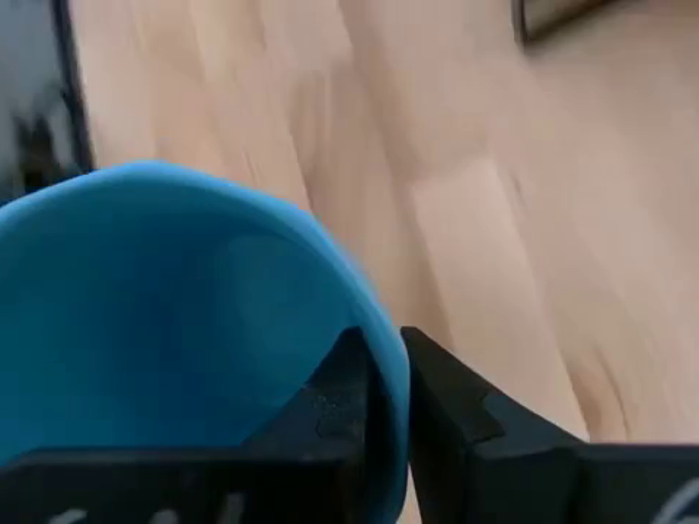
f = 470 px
Work out how far point x=178, y=419 is from the camera's viewpoint. Measure in cm. Reply in plain English.
Somewhere near 13.0 cm.
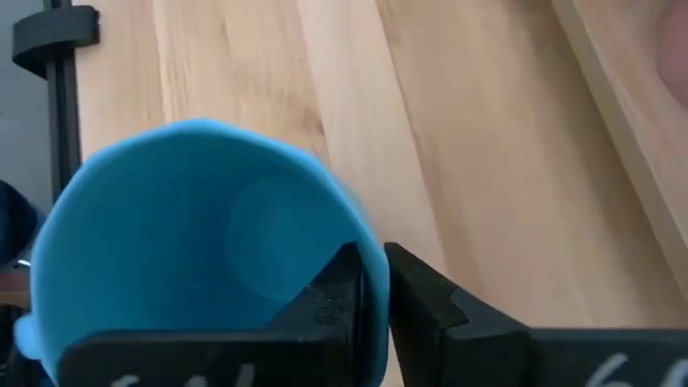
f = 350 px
Work out how far point x=375, y=275 is from the camera's viewpoint. Measure in cm. Reply in plain English.
Somewhere near 7.7 cm.
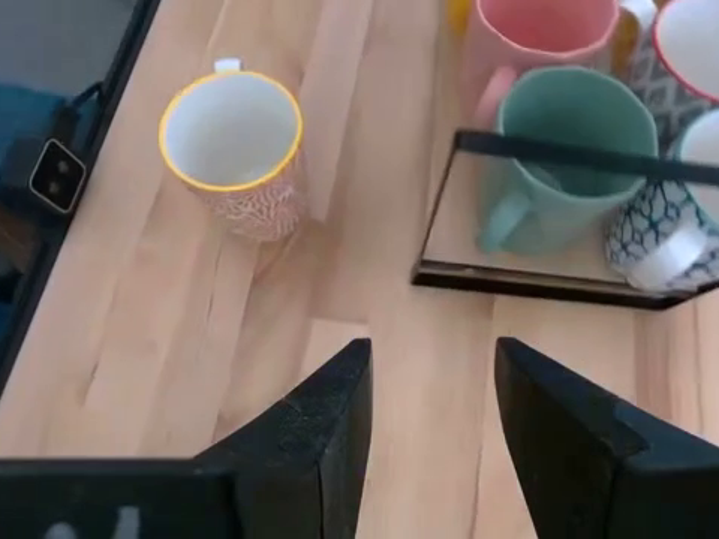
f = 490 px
Work out how far point x=38, y=412 is from the camera's viewpoint. Measure in cm. Reply in plain English.
Somewhere near 34.4 cm.
